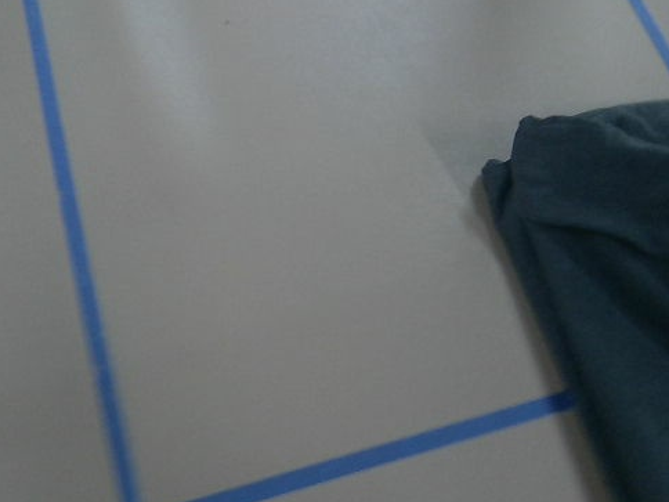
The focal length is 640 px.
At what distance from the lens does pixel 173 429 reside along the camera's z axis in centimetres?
32.6

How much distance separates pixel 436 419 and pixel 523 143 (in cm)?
16.1

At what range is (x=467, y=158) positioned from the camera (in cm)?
40.0

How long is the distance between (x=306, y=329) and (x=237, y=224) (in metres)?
0.073

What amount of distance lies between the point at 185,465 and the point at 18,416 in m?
0.090

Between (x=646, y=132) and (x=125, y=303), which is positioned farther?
(x=646, y=132)

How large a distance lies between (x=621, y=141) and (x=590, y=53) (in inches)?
5.18

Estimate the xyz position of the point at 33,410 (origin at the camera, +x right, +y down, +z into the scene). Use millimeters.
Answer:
(-155, 82, 323)

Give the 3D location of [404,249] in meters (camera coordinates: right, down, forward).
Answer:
(0.040, -0.001, 0.374)

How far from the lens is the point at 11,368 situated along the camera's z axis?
32.9 cm

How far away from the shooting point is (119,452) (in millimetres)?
320

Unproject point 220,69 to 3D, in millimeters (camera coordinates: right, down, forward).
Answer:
(-72, -115, 405)

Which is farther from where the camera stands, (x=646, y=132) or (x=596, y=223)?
(x=646, y=132)

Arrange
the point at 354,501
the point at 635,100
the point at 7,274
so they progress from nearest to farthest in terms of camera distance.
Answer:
1. the point at 354,501
2. the point at 7,274
3. the point at 635,100

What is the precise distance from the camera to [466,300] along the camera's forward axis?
1.206 ft

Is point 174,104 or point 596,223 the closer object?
point 596,223

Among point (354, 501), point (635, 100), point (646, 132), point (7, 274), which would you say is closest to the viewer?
point (354, 501)

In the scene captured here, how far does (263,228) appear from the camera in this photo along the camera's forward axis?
14.56 inches

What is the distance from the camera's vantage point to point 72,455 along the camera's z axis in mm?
317

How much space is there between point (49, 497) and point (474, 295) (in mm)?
248

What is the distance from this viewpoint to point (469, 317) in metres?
0.364

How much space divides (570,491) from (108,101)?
34.1 centimetres

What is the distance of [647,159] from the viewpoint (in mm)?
330
